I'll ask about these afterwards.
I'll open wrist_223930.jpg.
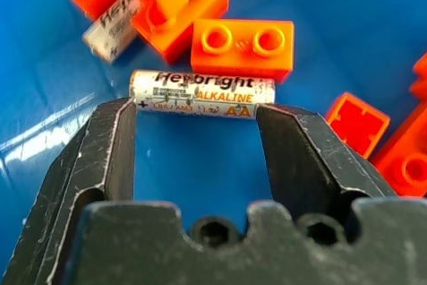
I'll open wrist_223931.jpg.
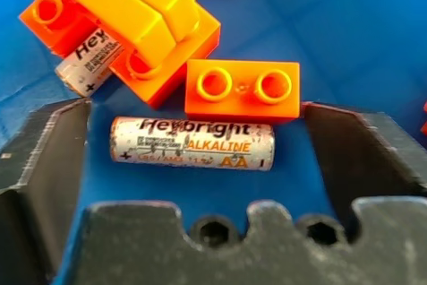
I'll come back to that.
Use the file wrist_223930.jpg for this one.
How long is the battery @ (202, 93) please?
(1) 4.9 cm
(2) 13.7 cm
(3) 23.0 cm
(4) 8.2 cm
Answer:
(1)
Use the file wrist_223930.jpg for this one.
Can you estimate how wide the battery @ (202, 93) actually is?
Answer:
1.4 cm
